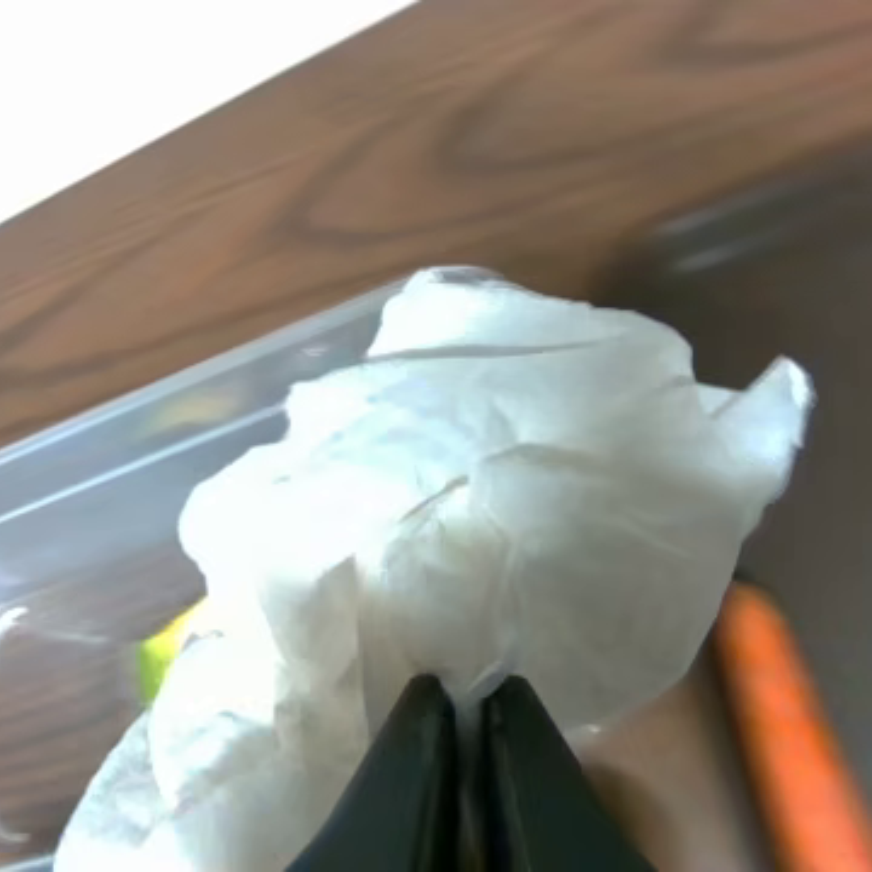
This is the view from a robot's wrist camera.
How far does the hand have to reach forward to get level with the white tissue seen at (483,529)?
0.007 m
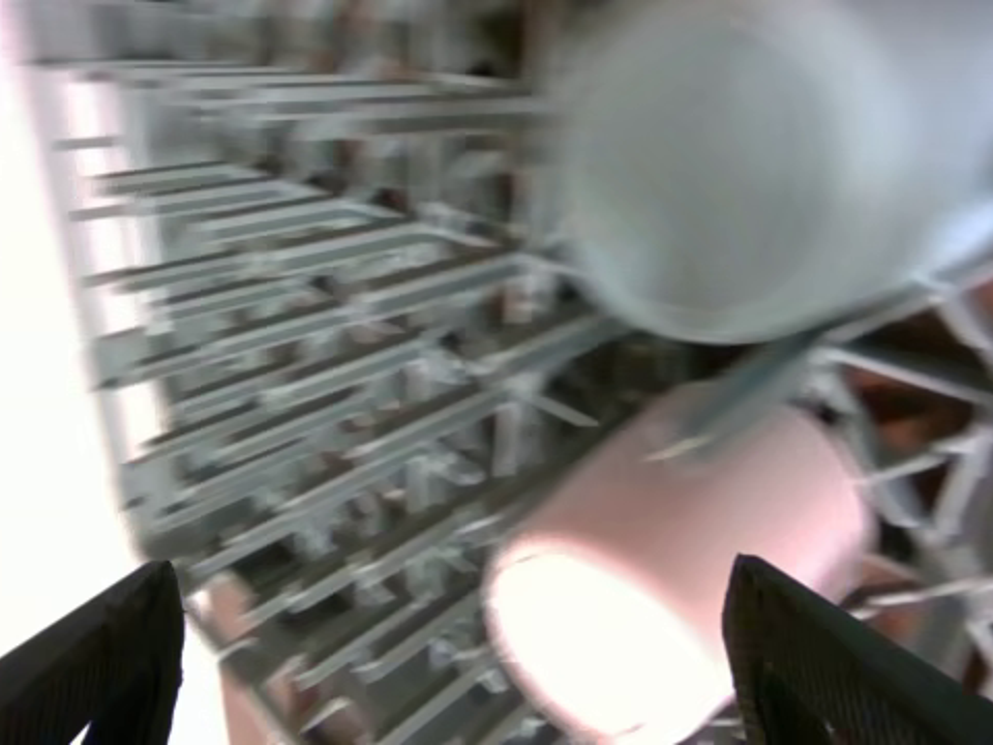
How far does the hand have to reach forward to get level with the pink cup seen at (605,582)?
0.039 m
